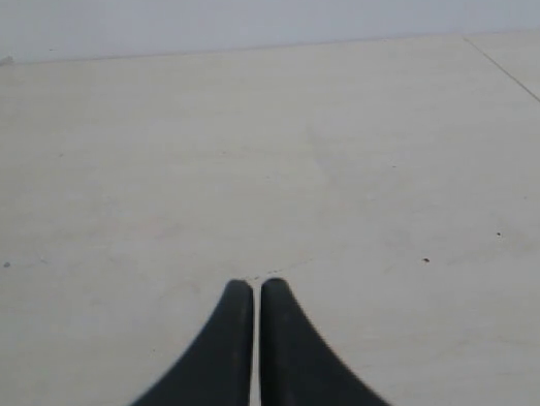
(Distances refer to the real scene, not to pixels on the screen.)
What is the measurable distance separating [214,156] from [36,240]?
16.5cm

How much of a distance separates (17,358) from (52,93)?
1.160 feet

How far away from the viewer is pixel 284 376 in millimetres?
78

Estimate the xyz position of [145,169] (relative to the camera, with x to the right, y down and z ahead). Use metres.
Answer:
(-0.111, -0.029, 0.450)

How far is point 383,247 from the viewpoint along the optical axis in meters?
0.372

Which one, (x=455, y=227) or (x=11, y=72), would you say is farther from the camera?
(x=11, y=72)

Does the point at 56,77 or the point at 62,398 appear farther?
the point at 56,77

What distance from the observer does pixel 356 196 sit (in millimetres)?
418

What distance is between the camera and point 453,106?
1.753 feet

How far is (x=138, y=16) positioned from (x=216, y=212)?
335mm

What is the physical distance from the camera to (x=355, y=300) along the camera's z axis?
0.334 metres

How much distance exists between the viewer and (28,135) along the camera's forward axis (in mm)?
497

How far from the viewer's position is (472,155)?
0.463 metres

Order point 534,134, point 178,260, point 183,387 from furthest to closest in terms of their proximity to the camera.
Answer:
1. point 534,134
2. point 178,260
3. point 183,387

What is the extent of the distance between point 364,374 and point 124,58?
20.00 inches

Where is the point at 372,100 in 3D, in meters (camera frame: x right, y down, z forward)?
(0.111, -0.111, 0.548)

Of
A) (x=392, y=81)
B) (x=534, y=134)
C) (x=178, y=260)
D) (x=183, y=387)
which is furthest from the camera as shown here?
(x=392, y=81)

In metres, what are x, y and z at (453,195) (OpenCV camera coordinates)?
(0.149, -0.006, 0.418)

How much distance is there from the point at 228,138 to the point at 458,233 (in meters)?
0.226

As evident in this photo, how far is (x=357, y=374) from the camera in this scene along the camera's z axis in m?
0.293

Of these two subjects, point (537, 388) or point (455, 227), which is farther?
point (455, 227)

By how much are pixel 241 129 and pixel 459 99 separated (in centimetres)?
23.9

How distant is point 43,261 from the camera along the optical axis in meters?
0.363
